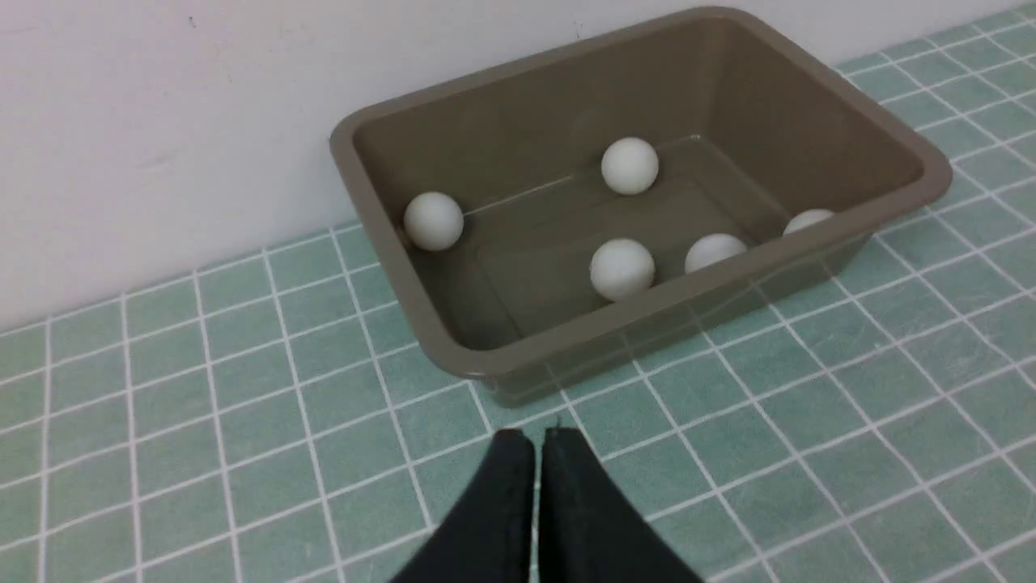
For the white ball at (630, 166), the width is 1.5 inches.
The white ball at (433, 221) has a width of 1.5 inches.
